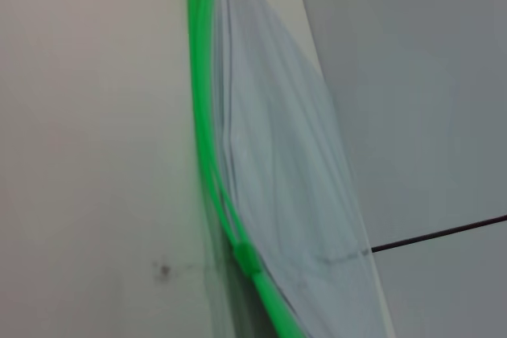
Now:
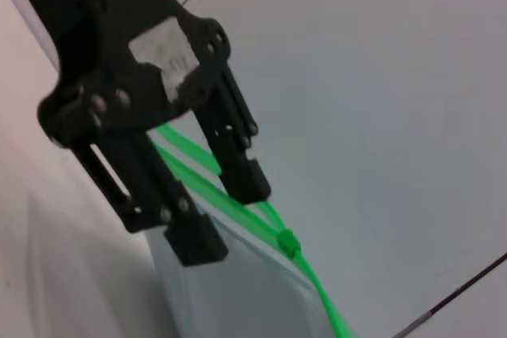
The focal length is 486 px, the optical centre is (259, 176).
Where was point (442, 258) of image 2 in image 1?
out of view
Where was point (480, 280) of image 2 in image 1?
out of view
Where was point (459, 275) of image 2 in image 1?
out of view
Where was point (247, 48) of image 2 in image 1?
out of view
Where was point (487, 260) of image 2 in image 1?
out of view
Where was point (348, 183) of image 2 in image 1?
out of view
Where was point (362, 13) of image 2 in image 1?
out of view
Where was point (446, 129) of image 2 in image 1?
out of view
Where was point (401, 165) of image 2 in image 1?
out of view
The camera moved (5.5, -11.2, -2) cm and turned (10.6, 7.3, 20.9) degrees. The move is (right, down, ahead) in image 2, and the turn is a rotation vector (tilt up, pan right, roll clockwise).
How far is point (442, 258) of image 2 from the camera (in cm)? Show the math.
Match in image 1: out of view, so can't triangulate
Depth ≈ 42.4 cm
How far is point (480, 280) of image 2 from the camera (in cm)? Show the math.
Match in image 1: out of view, so can't triangulate
Depth ≈ 41.2 cm
